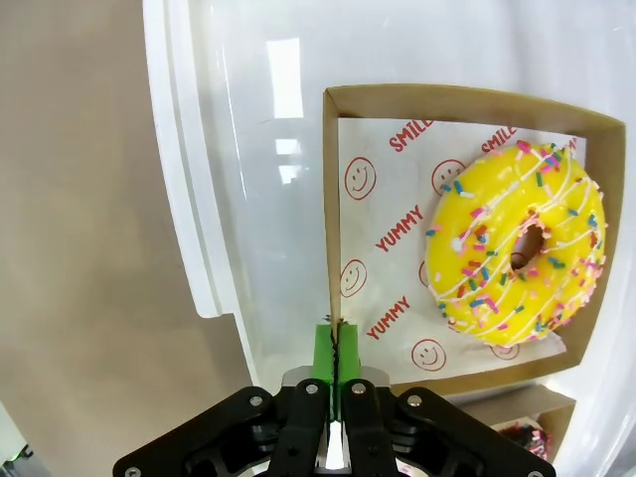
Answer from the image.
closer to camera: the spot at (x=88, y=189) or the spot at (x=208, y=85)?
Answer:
The spot at (x=208, y=85), it seems.
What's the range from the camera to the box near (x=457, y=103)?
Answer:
The depth is 12.9 cm.
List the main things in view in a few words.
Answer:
Donut, cardboard box, printed paper, white plastic surface, gripper
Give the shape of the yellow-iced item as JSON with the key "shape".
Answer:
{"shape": "ring"}
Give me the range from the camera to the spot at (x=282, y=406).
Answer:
Around 9.9 cm.
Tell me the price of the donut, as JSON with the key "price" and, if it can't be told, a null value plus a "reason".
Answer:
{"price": null, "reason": "The photo doesn't show what it costs."}
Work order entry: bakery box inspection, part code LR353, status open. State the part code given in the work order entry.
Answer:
The part code is LR353.
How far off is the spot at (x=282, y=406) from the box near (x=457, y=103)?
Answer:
Approximately 12.7 cm.
